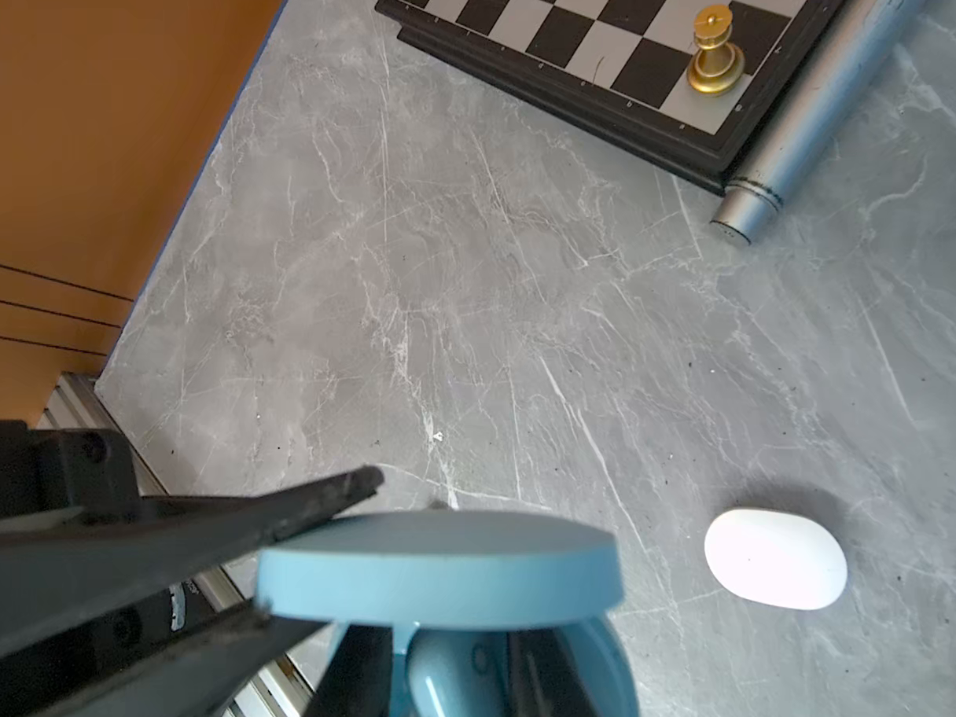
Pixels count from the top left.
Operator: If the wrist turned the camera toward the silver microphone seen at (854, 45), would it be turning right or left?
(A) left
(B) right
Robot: (B) right
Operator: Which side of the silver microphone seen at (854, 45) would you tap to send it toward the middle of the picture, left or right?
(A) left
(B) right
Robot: (B) right
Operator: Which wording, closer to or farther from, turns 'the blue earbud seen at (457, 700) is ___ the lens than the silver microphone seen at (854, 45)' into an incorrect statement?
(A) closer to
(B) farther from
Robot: (B) farther from
